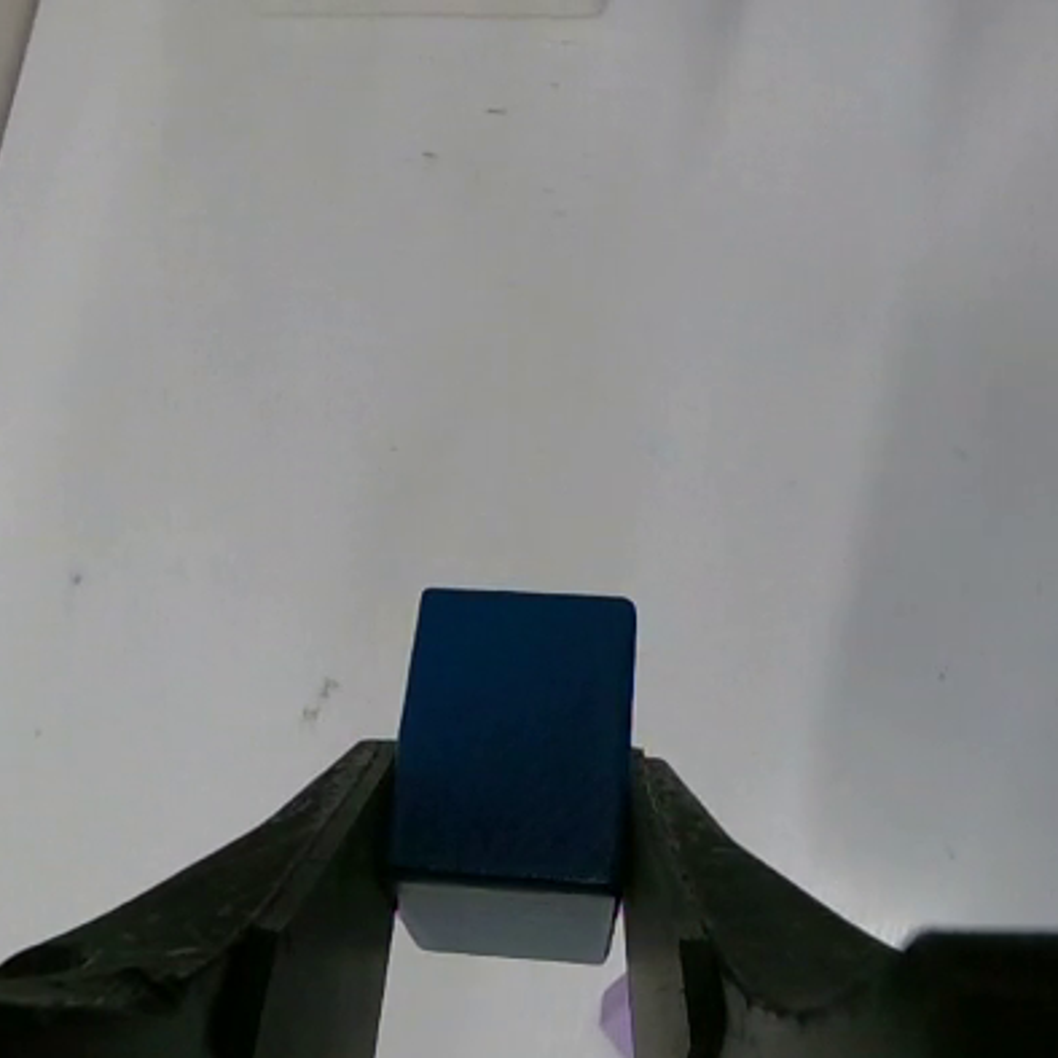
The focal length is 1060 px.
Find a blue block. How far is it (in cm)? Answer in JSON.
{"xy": [511, 758], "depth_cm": 13.0}
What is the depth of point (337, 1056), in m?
0.105
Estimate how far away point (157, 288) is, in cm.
54.8
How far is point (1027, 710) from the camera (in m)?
0.370
